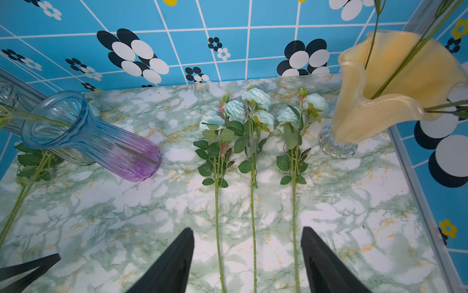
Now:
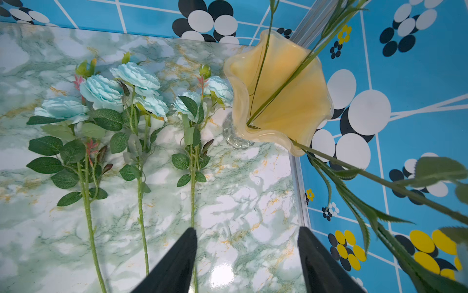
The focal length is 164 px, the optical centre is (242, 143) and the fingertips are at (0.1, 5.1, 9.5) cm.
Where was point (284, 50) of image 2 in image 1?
[393, 40]
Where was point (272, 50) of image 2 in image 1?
[378, 46]
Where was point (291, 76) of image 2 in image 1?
[403, 62]
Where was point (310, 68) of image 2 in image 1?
[427, 49]
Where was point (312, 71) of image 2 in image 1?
[430, 50]
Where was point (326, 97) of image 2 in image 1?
[457, 68]
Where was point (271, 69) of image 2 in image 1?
[378, 65]
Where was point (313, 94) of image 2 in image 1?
[436, 69]
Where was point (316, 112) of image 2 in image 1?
[446, 82]
